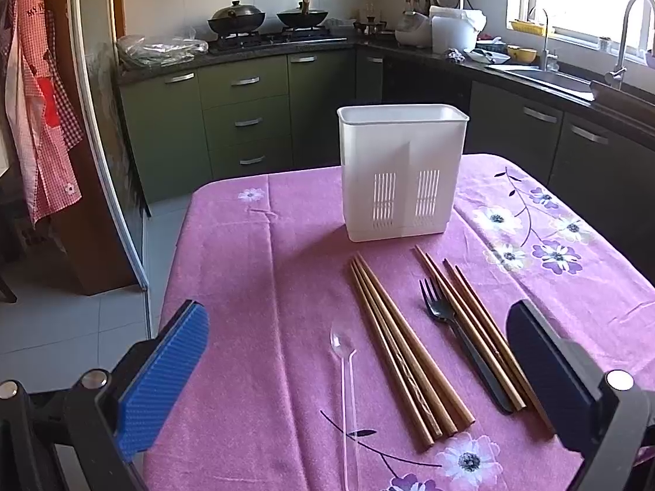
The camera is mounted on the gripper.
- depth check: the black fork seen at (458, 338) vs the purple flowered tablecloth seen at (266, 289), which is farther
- The farther one is the purple flowered tablecloth.
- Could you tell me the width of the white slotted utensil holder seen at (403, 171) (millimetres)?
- Just about 138 mm.
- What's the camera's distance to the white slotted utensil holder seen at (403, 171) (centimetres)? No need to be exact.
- Around 40 cm.
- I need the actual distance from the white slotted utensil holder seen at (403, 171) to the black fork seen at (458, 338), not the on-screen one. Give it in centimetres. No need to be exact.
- About 19 cm apart.
